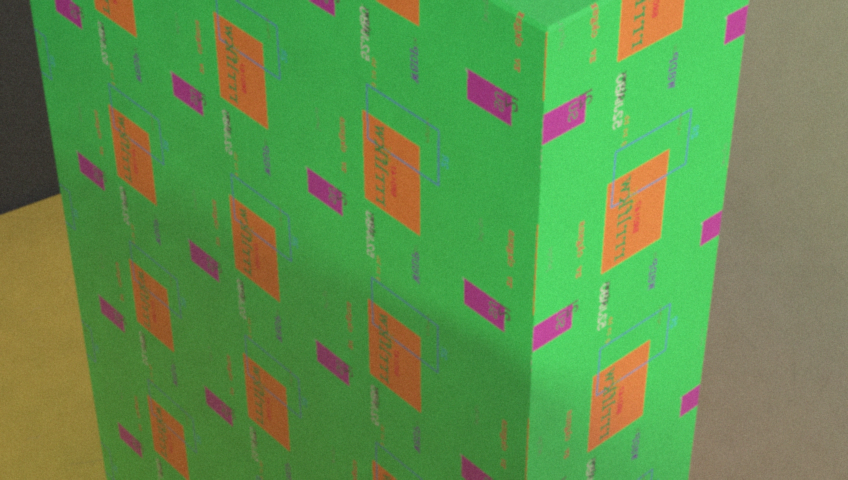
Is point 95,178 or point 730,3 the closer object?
point 730,3

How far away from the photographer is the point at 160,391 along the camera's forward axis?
527 mm

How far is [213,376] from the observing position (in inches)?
19.46

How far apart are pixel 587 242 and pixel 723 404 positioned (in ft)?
1.48

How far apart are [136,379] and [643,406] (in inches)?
7.19

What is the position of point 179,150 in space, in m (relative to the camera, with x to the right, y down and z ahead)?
(-0.060, -0.022, 0.452)

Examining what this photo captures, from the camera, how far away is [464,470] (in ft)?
1.35

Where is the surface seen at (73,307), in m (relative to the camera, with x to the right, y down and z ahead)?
(-0.134, 0.026, 0.699)

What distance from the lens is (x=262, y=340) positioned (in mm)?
462

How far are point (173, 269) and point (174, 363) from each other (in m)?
0.04

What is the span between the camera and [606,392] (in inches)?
15.69

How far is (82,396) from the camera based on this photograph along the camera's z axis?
661 millimetres

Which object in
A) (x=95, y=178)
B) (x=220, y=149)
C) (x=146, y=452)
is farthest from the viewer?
(x=146, y=452)

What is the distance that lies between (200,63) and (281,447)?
0.367 feet

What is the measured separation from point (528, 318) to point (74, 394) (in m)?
0.33

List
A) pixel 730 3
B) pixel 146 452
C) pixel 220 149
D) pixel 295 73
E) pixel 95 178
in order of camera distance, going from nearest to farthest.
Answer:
pixel 730 3, pixel 295 73, pixel 220 149, pixel 95 178, pixel 146 452

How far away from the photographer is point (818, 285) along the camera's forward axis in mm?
710

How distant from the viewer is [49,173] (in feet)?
2.46

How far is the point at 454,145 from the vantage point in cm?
35.9

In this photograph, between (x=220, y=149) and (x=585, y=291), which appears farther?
(x=220, y=149)

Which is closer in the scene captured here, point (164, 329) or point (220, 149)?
point (220, 149)

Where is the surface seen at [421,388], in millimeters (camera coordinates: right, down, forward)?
(-1, 33, 410)

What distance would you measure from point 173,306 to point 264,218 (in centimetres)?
7.2
